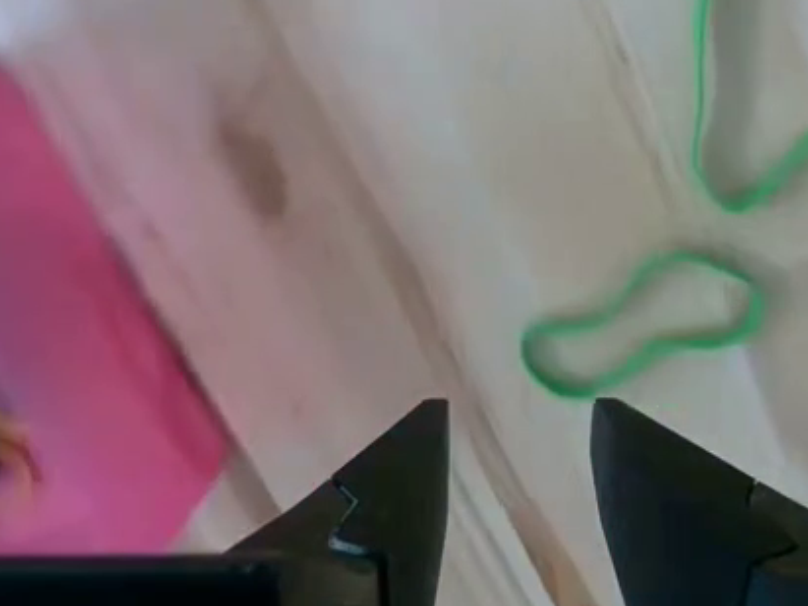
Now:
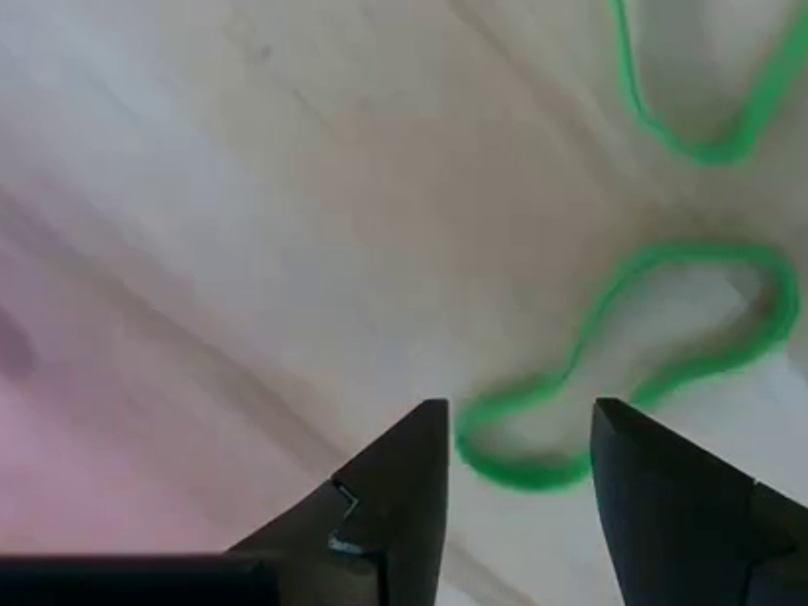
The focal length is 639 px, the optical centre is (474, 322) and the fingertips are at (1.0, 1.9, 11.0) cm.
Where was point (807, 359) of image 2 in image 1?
[757, 357]
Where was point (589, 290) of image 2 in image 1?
[634, 268]
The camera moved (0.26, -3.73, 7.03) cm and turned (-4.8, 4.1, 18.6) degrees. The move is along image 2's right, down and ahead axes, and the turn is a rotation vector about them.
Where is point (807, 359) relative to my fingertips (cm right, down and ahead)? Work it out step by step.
Same point in image 1: (757, 357)
Lens distortion: small
Corrected for the turn = (757, 357) rotated by (4.8, -4.1, -18.6) degrees = (694, 221)
Shift in y = 221 - 359 = -138 px
Pixels from centre = 221 - 322 = -101 px
Depth = (focal length × move down - pixels from centre × move ahead) / shift = (639 × (-3.73) - (-101) × 7.03) / (-138) = (-2383.47 - (-710.03)) / (-138) = -1673.44 / (-138) = 12.1 cm
Right of the camera = (x - centre x) × depth / focal length = (807 - 474) × 12.1 / 639 = 6.3 cm
Down from the camera = (y - centre y) × depth / focal length = (359 - 322) × 12.1 / 639 = 0.7 cm
Offset = (right, down, depth) - fingertips = (6.3, 0.7, 12.1) - (1.0, 1.9, 11.0) = (5.3, -1.2, 1.1) cm
If I closed now, would that point be between the fingertips? no
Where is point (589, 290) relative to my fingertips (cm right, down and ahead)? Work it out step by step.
Same point in image 1: (634, 268)
Lens distortion: small
Corrected for the turn = (634, 268) rotated by (4.8, -4.1, -18.6) degrees = (555, 175)
Shift in y = 175 - 290 = -115 px
Pixels from centre = 175 - 322 = -147 px
Depth = (focal length × move down - pixels from centre × move ahead) / shift = (639 × (-3.73) - (-147) × 7.03) / (-115) = (-2383.47 - (-1033.41)) / (-115) = -1350.06 / (-115) = 11.7 cm
Right of the camera = (x - centre x) × depth / focal length = (589 - 474) × 11.7 / 639 = 2.1 cm
Down from the camera = (y - centre y) × depth / focal length = (290 - 322) × 11.7 / 639 = -0.6 cm
Offset = (right, down, depth) - fingertips = (2.1, -0.6, 11.7) - (1.0, 1.9, 11.0) = (1.1, -2.5, 0.7) cm
If I closed now, would that point be between the fingertips? no
